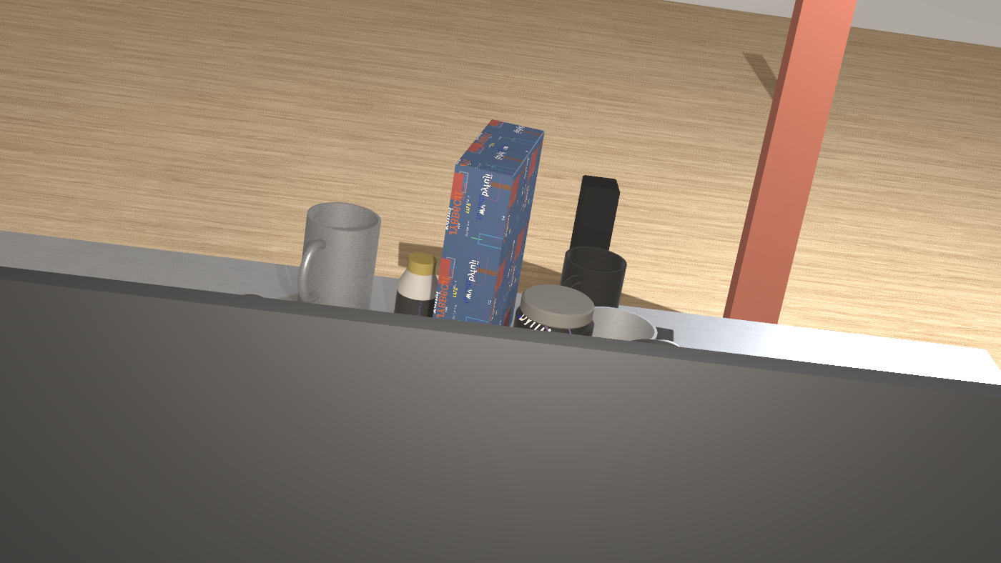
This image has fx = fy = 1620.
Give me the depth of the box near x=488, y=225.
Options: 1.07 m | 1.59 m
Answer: 1.59 m
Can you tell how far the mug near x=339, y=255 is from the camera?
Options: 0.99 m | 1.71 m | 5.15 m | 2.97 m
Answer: 1.71 m
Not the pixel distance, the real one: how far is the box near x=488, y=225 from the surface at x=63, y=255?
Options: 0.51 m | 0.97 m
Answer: 0.51 m
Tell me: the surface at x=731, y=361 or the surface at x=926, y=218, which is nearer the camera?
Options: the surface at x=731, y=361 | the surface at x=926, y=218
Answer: the surface at x=731, y=361
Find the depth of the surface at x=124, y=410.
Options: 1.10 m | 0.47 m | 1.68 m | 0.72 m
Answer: 1.10 m
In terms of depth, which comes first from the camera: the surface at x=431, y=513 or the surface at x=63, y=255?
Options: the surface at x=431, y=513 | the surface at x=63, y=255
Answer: the surface at x=431, y=513
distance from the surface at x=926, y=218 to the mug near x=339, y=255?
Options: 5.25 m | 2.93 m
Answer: 2.93 m
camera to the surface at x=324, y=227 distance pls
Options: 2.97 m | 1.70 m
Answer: 1.70 m
